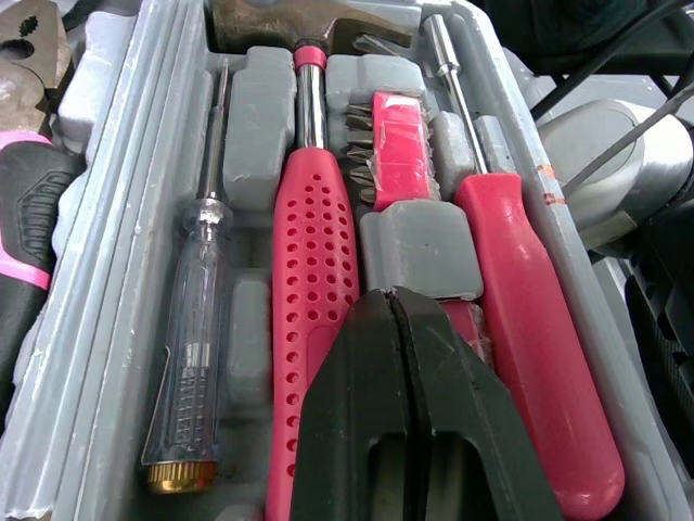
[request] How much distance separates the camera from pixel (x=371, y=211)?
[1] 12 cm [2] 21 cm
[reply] [1]
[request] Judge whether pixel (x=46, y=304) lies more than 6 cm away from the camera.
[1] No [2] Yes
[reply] [2]
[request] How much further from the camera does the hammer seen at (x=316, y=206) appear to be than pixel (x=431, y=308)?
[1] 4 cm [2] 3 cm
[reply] [2]
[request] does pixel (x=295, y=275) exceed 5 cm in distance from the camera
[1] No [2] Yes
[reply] [2]
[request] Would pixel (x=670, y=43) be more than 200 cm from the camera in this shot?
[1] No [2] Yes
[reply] [1]
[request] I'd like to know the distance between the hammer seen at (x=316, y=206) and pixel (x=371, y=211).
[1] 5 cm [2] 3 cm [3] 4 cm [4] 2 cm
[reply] [4]
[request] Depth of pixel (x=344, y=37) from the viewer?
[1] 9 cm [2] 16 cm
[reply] [2]
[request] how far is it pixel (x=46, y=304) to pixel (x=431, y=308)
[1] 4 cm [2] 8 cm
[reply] [2]
